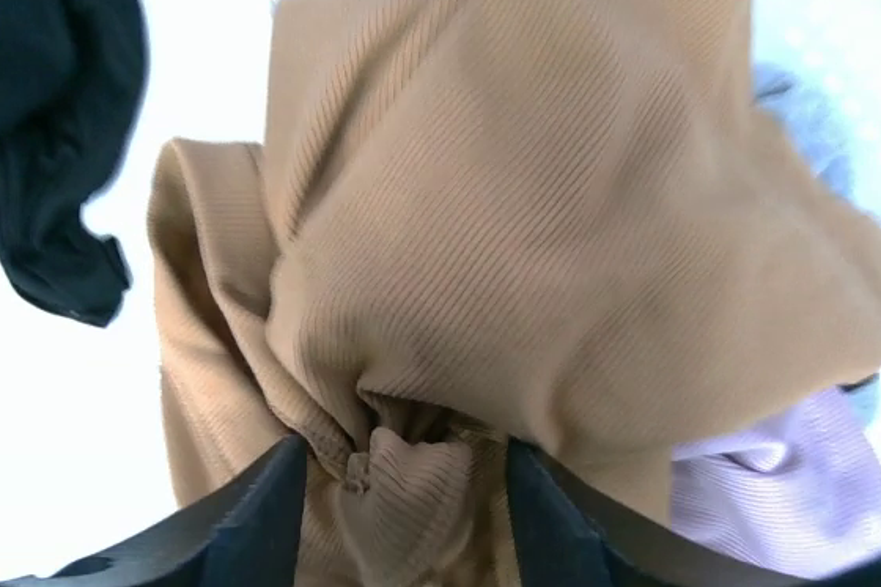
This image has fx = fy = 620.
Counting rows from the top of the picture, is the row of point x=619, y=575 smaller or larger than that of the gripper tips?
The row number is larger for point x=619, y=575.
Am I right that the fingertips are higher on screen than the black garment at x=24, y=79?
No.
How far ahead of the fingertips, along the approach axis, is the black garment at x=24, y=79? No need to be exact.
The forward offset of the black garment at x=24, y=79 from the gripper's fingertips along the approach axis is 0.22 m.
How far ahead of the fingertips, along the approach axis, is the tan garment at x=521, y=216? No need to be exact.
The forward offset of the tan garment at x=521, y=216 from the gripper's fingertips along the approach axis is 0.02 m.
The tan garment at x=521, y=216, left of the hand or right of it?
Relative to the gripper, the tan garment at x=521, y=216 is on the right.
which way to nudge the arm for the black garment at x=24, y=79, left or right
The lateral correction needed for the black garment at x=24, y=79 is to the left.
